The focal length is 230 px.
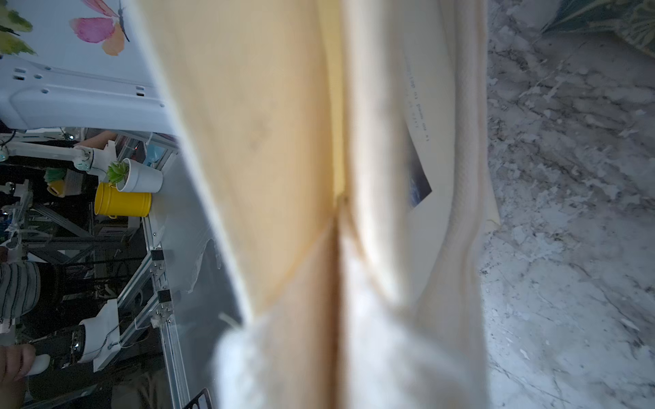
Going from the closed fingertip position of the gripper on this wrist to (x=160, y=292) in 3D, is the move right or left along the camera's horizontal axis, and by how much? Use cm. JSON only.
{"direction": "left", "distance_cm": 45.1}

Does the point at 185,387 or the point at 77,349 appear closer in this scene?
the point at 185,387

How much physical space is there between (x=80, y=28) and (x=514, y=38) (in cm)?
73.8

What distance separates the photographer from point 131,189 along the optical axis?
2.157 ft

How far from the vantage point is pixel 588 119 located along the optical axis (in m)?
0.23

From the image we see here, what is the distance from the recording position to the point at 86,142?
100.3 cm

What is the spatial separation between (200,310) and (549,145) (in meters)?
0.68

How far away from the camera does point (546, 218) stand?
0.24 m

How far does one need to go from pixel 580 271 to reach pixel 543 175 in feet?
0.31

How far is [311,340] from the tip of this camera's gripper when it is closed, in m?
0.04

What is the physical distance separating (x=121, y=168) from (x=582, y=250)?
0.95m

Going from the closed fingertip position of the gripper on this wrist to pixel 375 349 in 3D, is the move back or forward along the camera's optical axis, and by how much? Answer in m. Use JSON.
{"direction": "back", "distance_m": 0.039}

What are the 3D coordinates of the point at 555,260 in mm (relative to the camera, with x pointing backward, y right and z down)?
(-234, 231, 54)

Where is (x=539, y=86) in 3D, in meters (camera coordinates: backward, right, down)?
(-0.258, 0.238, -0.124)

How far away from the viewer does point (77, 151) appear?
94.0 centimetres

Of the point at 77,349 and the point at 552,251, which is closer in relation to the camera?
the point at 552,251

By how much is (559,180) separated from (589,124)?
0.189 ft

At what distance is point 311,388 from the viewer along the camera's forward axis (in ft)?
0.20

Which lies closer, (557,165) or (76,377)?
(557,165)

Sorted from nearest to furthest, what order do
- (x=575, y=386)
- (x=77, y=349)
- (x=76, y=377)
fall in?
(x=575, y=386) → (x=77, y=349) → (x=76, y=377)

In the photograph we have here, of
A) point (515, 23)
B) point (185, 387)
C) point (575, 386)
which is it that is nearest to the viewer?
point (575, 386)

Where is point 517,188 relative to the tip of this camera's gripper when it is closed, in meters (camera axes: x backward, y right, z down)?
(-0.162, 0.211, -0.066)

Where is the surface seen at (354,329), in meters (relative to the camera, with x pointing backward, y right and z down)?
(-0.061, 0.007, 0.031)

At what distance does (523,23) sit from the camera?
0.898 feet

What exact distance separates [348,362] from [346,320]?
0.034ft

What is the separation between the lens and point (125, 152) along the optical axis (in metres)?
0.97

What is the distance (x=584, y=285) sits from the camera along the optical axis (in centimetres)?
22.1
